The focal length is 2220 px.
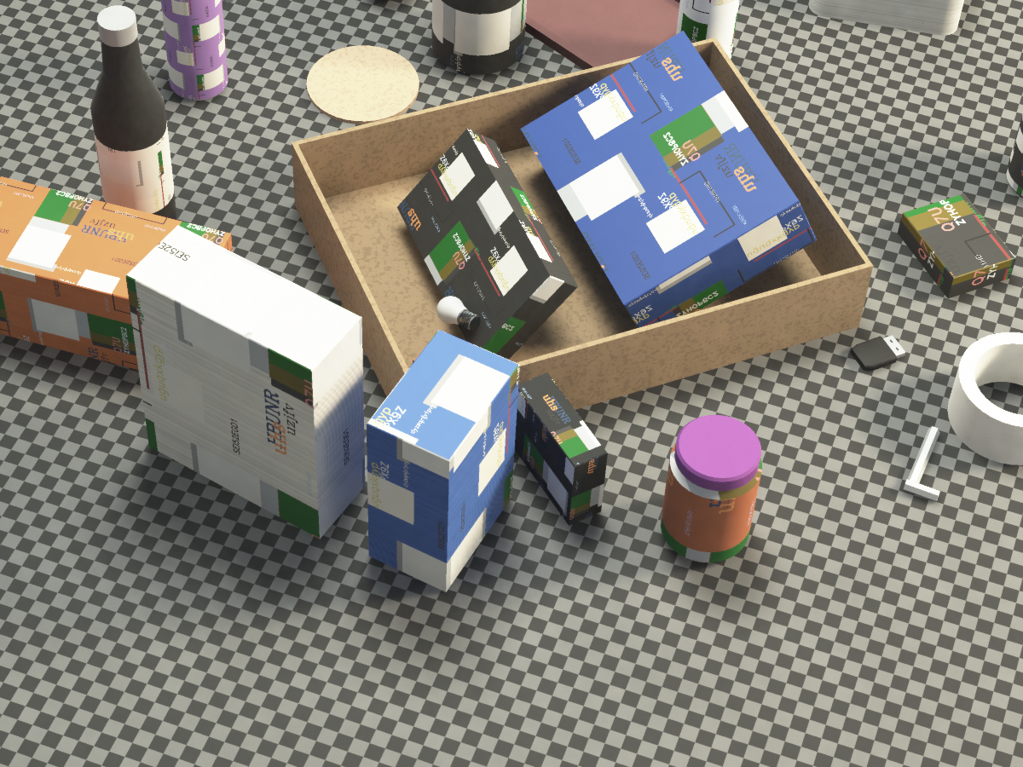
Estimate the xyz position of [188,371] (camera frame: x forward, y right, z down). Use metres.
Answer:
(1.652, -0.240, -0.009)

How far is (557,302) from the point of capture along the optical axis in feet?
5.884

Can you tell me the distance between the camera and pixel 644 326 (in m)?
1.765

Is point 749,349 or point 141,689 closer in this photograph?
point 141,689

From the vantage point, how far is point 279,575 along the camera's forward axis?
5.535 feet

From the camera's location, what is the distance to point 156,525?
1713 millimetres

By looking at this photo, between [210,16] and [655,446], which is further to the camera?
[210,16]

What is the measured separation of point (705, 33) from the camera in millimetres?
2009

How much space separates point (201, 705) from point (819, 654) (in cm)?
45.9

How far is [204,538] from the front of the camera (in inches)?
67.21

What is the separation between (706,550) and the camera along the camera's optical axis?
169.1 cm

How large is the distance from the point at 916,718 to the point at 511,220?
51.6cm

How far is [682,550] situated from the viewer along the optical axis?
5.582ft

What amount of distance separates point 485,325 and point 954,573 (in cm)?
42.1

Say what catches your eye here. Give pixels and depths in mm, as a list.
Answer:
- hex key (921, 467): 1768 mm
- jar (711, 488): 1637 mm

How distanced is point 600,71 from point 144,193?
1.369ft

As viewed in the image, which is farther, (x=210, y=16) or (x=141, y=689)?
(x=210, y=16)

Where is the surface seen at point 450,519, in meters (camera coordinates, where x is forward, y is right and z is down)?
(1.617, -0.044, 0.099)
